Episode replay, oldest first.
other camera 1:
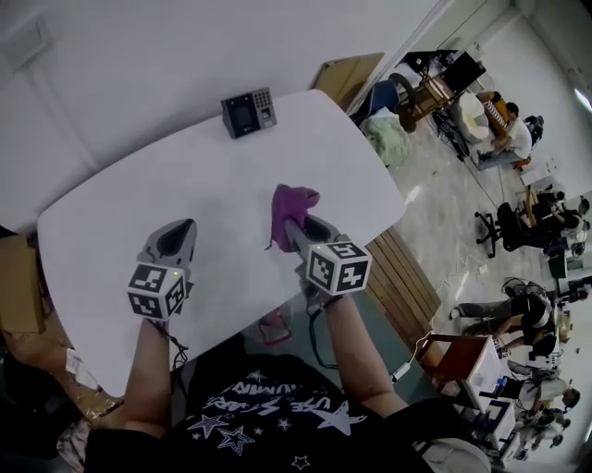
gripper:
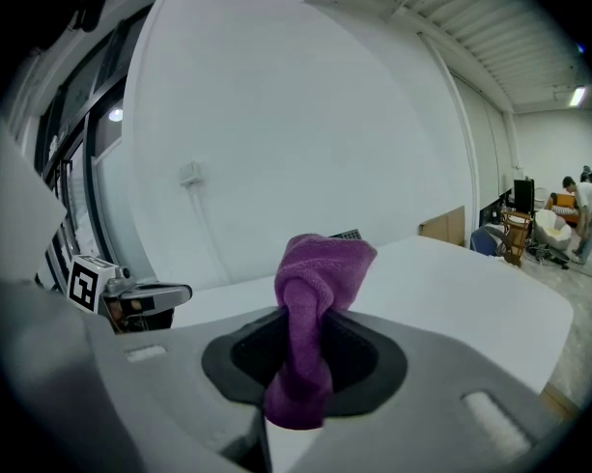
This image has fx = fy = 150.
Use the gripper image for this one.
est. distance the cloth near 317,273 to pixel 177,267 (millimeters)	774
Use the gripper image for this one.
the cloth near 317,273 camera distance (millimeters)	102
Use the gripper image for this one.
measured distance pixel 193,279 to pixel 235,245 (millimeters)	289
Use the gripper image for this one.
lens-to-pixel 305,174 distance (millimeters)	580
